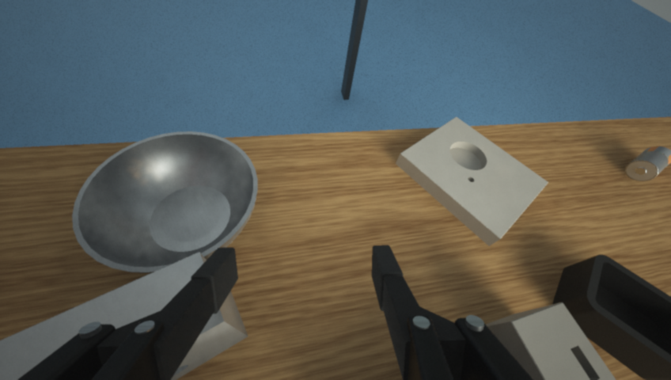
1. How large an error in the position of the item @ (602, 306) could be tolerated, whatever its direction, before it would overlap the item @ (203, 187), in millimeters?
247
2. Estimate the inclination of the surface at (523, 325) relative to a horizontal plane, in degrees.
0
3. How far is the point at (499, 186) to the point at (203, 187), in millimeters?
277
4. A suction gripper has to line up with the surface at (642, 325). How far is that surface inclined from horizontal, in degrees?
0
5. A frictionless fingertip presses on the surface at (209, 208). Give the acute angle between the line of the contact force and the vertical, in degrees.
0
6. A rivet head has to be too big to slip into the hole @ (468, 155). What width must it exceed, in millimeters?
40
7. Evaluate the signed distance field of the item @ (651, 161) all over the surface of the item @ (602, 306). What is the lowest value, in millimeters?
171
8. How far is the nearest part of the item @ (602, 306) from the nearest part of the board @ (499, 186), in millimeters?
56
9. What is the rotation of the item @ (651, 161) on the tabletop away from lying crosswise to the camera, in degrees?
32
